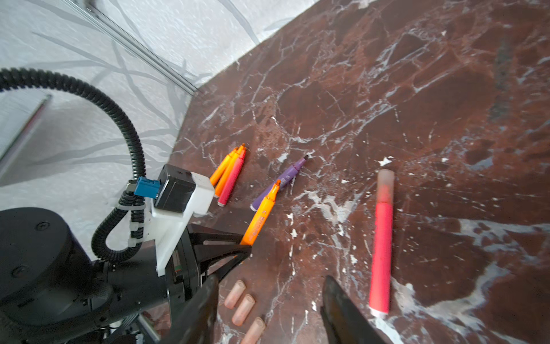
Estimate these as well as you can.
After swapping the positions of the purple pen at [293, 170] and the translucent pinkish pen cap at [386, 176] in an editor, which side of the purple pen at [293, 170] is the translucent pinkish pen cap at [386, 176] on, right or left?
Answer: left
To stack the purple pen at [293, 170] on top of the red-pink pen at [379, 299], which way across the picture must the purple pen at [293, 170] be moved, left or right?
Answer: right
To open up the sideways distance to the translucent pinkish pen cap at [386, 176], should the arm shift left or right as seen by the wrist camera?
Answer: left
